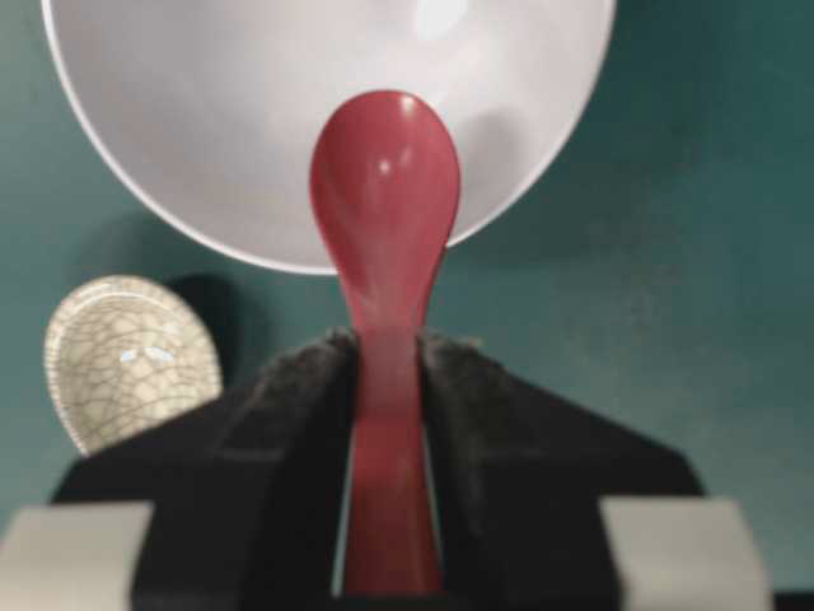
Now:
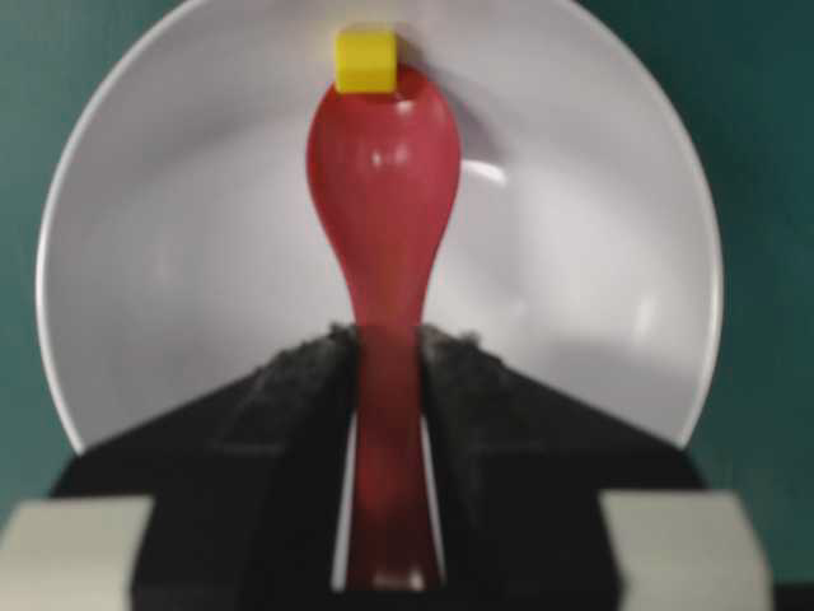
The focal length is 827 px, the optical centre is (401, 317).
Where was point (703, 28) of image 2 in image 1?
out of view
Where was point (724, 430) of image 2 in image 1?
[677, 105]
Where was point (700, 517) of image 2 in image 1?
on the gripper
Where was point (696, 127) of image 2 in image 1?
out of view
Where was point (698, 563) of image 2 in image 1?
on the gripper
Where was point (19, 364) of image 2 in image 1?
[46, 130]
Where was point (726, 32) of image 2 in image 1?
out of view
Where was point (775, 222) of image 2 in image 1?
out of view
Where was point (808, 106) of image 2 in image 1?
out of view
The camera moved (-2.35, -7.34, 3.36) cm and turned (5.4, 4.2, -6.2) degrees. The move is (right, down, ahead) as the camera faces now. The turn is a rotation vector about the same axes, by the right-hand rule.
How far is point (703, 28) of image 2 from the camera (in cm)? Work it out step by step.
Same point in image 1: out of view, so can't triangulate
Estimated depth ≈ 24.7 cm
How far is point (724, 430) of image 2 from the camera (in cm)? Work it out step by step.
Same point in image 1: (677, 105)
Lens distortion: small
Corrected for the turn = (677, 105) rotated by (-5.4, -4.2, 6.2) degrees = (623, 216)
Shift in y = 216 - 430 = -214 px
Pixels from centre = 216 - 317 = -101 px
Depth = (focal length · move down - pixels from centre · move ahead) / shift = (827 · (-7.34) - (-101) · 3.36) / (-214) = (-6070.18 - (-339.36)) / (-214) = -5730.82 / (-214) = 26.8 cm
